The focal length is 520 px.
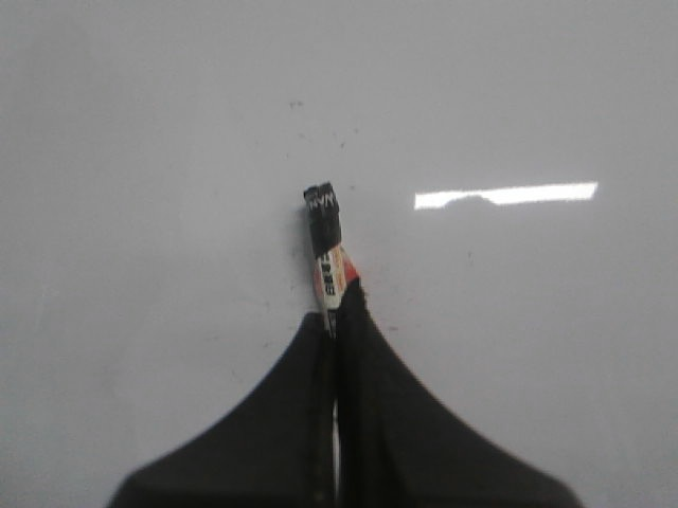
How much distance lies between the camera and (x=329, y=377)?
10.6 centimetres

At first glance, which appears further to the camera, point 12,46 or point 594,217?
point 12,46

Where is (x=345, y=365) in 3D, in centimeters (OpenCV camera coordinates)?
(0.1, 2.7, 10.4)

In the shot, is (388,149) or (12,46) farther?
(12,46)

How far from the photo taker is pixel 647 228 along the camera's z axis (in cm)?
34.1

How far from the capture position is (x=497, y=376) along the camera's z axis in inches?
13.87

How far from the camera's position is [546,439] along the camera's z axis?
0.349m

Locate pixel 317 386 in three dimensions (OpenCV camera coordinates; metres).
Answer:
(-0.004, 0.028, 0.092)

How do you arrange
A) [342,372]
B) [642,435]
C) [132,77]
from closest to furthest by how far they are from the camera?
[342,372]
[642,435]
[132,77]

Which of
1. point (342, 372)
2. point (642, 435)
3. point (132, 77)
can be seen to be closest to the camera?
point (342, 372)

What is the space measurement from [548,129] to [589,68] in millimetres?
48

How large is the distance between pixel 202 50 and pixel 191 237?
13.5 cm

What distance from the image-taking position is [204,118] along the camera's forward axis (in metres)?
0.375

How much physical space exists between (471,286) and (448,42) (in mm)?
167

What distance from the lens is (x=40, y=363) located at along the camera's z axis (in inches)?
15.33

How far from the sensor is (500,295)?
352 mm

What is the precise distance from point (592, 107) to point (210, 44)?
0.267 m

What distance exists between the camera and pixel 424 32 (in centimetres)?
36.0

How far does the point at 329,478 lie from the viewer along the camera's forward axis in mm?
70

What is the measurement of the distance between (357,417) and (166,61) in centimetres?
35.4

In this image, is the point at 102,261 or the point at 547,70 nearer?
the point at 547,70

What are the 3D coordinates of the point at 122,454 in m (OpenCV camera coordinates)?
(-0.159, 0.164, 0.383)

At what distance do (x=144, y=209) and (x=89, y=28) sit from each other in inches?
5.50
